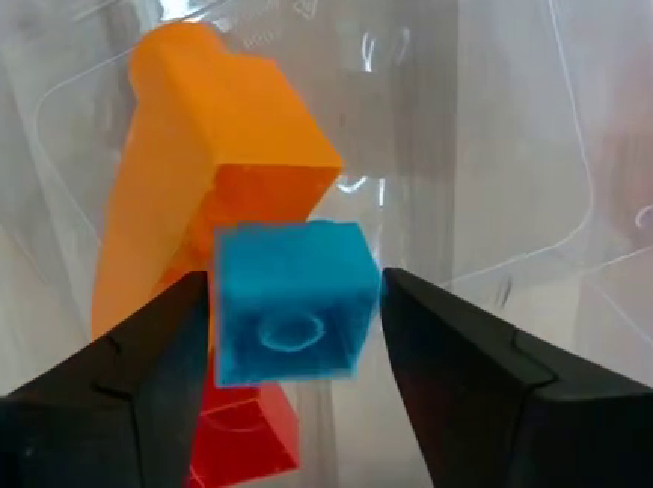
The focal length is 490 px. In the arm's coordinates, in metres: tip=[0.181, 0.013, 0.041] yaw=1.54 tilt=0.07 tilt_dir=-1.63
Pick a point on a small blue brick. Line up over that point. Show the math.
Small blue brick: at (294, 324)
Where the gripper would land: (307, 297)
Offset right in the image ~ -0.003 m
Offset up in the image ~ 0.004 m
Image right, in the arm's axes = (cos(yaw), sin(yaw)) = (cos(1.54), sin(1.54)) = (0.031, 1.000)
Image up, in the arm's axes = (-sin(yaw), cos(yaw)) = (-1.000, 0.031)
Move = offset right * image right + offset up * image up = -0.003 * (0.031, 1.000) + 0.004 * (-1.000, 0.031) = (-0.004, -0.003) m
New position = tip + move = (0.181, 0.013) + (-0.004, -0.003) = (0.177, 0.010) m
Distance to move = sqrt((-0.004)**2 + (-0.003)**2) = 0.005 m
Lined up before the move (within 0.02 m)? 0.005 < 0.02, so yes
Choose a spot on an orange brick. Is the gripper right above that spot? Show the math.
Orange brick: at (217, 158)
Where the gripper would land: (307, 297)
Offset right in the image ~ -0.019 m
Offset up in the image ~ 0.032 m
Image right, in the arm's axes = (cos(yaw), sin(yaw)) = (cos(1.54), sin(1.54)) = (0.031, 1.000)
Image up, in the arm's axes = (-sin(yaw), cos(yaw)) = (-1.000, 0.031)
Move = offset right * image right + offset up * image up = -0.019 * (0.031, 1.000) + 0.032 * (-1.000, 0.031) = (-0.033, -0.018) m
New position = tip + move = (0.181, 0.013) + (-0.033, -0.018) = (0.148, -0.005) m
Distance to move = sqrt((-0.033)**2 + (-0.018)**2) = 0.038 m
Lined up (within 0.02 m)? 0.038 >= 0.02, so no
